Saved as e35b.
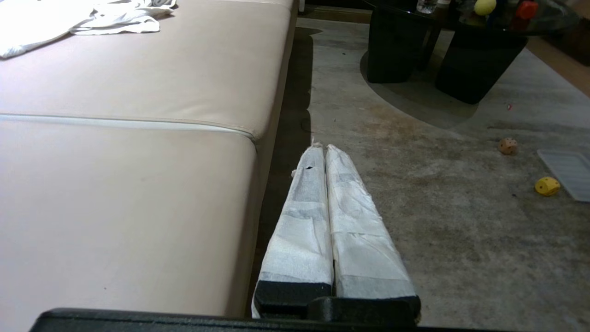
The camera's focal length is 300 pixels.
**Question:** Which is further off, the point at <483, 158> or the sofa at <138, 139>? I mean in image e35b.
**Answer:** Between the sofa at <138, 139> and the point at <483, 158>, the one that lies farther from the camera is the point at <483, 158>.

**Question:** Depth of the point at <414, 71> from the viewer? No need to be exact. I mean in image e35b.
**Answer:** As far as I can tell, the point at <414, 71> is 1.67 metres from the camera.

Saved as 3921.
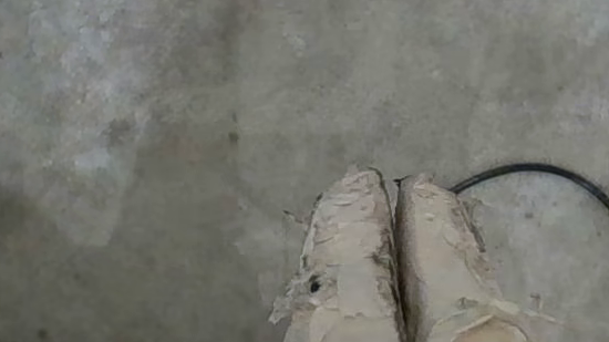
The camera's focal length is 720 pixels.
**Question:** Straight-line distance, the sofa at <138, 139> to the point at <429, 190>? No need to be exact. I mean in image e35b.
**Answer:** The sofa at <138, 139> and the point at <429, 190> are 0.92 metres apart.

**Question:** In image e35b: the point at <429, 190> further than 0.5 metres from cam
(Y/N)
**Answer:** Y

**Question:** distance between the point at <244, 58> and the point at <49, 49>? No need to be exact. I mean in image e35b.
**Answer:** The point at <244, 58> and the point at <49, 49> sit about 0.44 metres from each other.

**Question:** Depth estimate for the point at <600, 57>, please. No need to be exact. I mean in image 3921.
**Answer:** From where the picture was taken, the point at <600, 57> is about 0.49 metres away.

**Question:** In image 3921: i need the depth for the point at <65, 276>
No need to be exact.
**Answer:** The point at <65, 276> sits 0.53 metres from the camera.

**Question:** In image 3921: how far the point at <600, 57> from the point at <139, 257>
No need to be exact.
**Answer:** The 3D distance between the point at <600, 57> and the point at <139, 257> comes to 0.35 metres.

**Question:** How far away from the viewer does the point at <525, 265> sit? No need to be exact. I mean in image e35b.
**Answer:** The z-distance from the camera to the point at <525, 265> is 0.85 metres.

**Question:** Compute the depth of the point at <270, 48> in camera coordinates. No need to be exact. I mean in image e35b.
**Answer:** The point at <270, 48> has a depth from the camera of 0.76 metres.

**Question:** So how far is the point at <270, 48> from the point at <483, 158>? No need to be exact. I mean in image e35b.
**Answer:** From the point at <270, 48> to the point at <483, 158> it is 0.95 metres.

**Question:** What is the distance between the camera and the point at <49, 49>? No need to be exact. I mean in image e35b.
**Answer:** The picture puts the point at <49, 49> at a depth of 0.67 metres.

